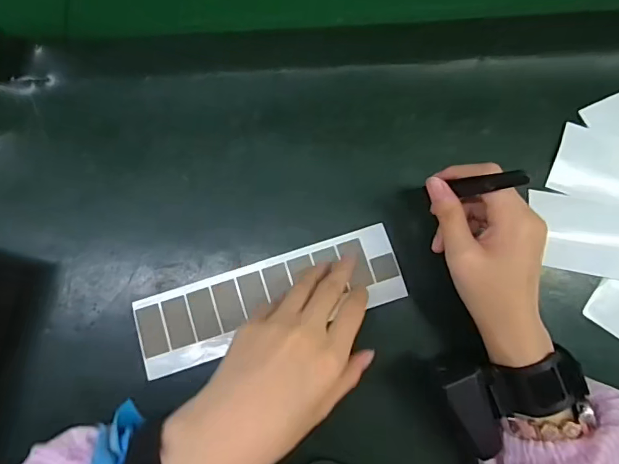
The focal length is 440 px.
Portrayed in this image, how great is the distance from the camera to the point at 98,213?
1.242 ft

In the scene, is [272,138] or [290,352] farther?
[272,138]

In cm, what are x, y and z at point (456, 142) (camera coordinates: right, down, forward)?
(12.8, -7.9, 39.2)

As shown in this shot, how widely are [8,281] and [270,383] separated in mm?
231

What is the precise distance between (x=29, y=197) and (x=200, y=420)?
0.26 metres

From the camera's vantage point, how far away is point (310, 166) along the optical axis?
37.9cm

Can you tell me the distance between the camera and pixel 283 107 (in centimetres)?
37.8

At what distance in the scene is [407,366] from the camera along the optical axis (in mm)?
376

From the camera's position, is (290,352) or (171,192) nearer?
(290,352)

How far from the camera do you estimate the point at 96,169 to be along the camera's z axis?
38.0cm

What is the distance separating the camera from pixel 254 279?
0.37 meters

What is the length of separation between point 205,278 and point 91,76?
21.5 cm

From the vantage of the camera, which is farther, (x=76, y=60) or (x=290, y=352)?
(x=76, y=60)

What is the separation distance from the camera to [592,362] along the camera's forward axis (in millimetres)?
363

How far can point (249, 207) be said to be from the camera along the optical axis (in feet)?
1.24

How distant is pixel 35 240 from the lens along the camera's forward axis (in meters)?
0.37

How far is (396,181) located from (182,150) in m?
0.19

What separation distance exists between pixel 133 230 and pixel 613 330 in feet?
1.31

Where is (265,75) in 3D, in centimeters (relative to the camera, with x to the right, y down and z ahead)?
(-4.0, -13.9, 38.4)

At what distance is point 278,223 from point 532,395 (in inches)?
8.65

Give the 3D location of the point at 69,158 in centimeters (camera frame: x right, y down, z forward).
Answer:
(-21.2, -6.5, 38.0)
